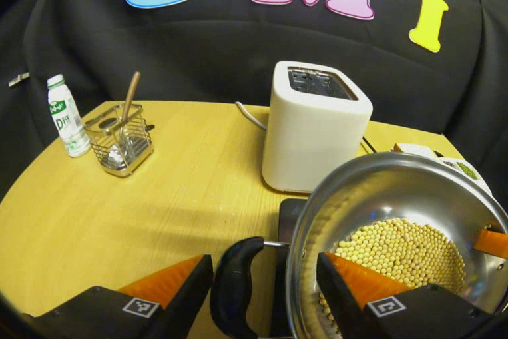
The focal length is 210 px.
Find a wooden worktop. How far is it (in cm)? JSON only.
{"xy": [104, 218], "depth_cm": 24.3}
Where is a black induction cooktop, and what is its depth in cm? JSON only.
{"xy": [289, 214], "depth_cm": 22.1}
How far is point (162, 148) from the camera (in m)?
0.384
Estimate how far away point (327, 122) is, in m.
0.225
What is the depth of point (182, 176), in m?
0.331
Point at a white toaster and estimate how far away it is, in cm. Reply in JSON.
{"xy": [314, 123], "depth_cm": 22.8}
